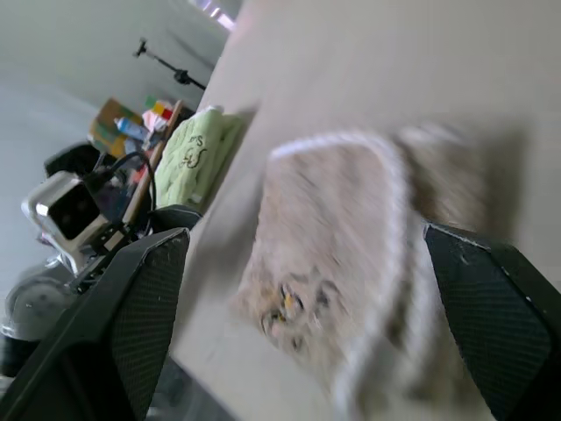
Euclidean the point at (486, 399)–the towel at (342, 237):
11.5 cm
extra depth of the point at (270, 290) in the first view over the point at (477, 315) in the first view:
14.9 cm
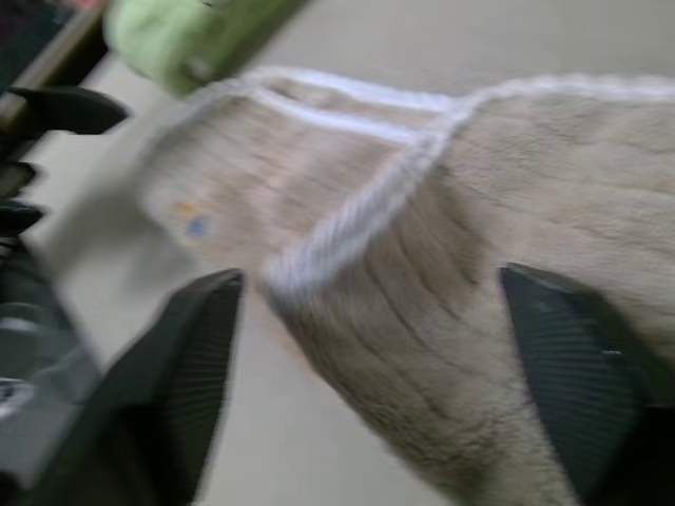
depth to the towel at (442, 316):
11.5 cm
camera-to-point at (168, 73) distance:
29.2 cm
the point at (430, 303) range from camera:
11.8 cm
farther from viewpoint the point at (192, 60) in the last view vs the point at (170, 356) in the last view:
the point at (192, 60) in the last view
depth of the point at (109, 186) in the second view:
31.3 cm
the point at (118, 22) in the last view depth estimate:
32.1 cm
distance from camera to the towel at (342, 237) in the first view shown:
18.3 cm
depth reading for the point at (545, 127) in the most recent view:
13.0 cm
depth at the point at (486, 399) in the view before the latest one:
7.2 cm
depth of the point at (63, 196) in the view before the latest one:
28.4 cm
